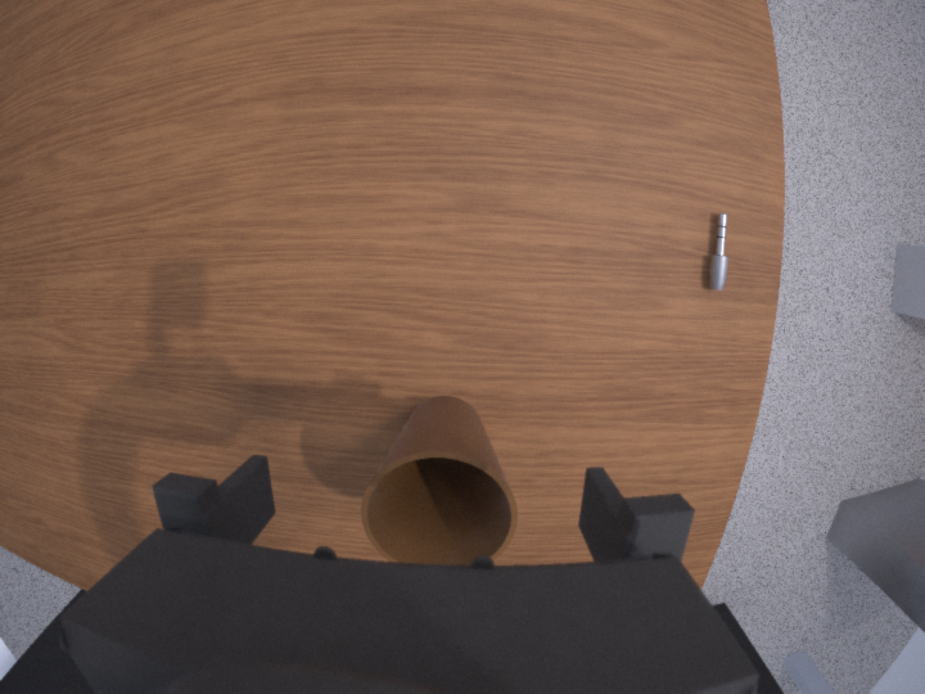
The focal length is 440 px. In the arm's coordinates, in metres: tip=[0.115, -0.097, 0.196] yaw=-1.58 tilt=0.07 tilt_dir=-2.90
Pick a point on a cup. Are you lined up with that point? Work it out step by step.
Cup: at (440, 491)
Spot straight below the gripper: (441, 366)
Error right in the image ≈ 0.001 m
Error up in the image ≈ -0.071 m
Image right, in the arm's axes = (cos(yaw), sin(yaw)) = (cos(-1.58), sin(-1.58)) = (-0.009, -1.000)
Image up, in the arm's axes = (-sin(yaw), cos(yaw)) = (1.000, -0.009)
Move = error right × image right + error up × image up = 0.001 × (-0.009, -1.000) + (-0.071) × (1.000, -0.009) = (-0.071, 0.000) m
Goal = tip + move = (0.115, -0.097) + (-0.071, 0.000) = (0.044, -0.097) m
Distance to move = √((-0.071)² + 0.000²) = 0.071 m
Lined up (within 0.02 m)? 0.071 ≥ 0.02, so no
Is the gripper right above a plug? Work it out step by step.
Plug: at (717, 260)
Spot straight below the gripper: (441, 366)
Error right in the image ≈ 0.183 m
Error up in the image ≈ 0.079 m
Image right, in the arm's axes = (cos(yaw), sin(yaw)) = (cos(-1.58), sin(-1.58)) = (-0.009, -1.000)
Image up, in the arm's axes = (-sin(yaw), cos(yaw)) = (1.000, -0.009)
Move = error right × image right + error up × image up = 0.183 × (-0.009, -1.000) + 0.079 × (1.000, -0.009) = (0.077, -0.184) m
Goal = tip + move = (0.115, -0.097) + (0.077, -0.184) = (0.192, -0.281) m
Distance to move = √(0.077² + (-0.184)²) = 0.199 m
Lined up (within 0.02 m)? 0.199 ≥ 0.02, so no
